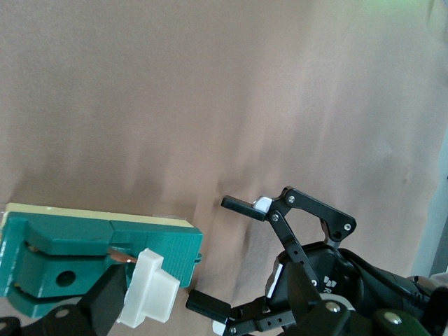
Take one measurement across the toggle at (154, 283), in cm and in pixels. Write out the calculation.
Real span: about 3.4 cm
Edge pixels: (142, 322), (163, 257)
Apparent span = sqrt((163 - 142)^2 + (322 - 257)^2) = 68 px
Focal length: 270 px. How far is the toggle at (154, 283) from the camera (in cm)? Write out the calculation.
Depth = focal length * real span / apparent span = 270 * 3.4 / 68 = 13.5 cm
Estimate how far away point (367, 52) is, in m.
0.33
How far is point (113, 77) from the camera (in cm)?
17.3
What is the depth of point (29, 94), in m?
0.15
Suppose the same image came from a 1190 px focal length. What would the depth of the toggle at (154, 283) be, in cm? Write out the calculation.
Depth = focal length * real span / apparent span = 1190 * 3.4 / 68 = 59.5 cm
